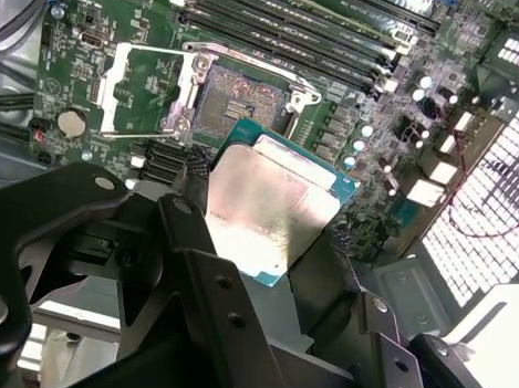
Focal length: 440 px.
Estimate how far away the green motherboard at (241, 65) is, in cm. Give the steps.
Real size ≈ 28.3 cm
Opposite edges: (54, 6), (447, 130)
Size in pixels = √((447 - 54)² + (130 - 6)²) = 412 px
Distance = focal length × real size / size in pixels = 440 × 28.3 / 412 = 30.2 cm
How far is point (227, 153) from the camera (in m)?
0.136
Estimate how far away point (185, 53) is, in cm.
28.9
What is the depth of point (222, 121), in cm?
32.1
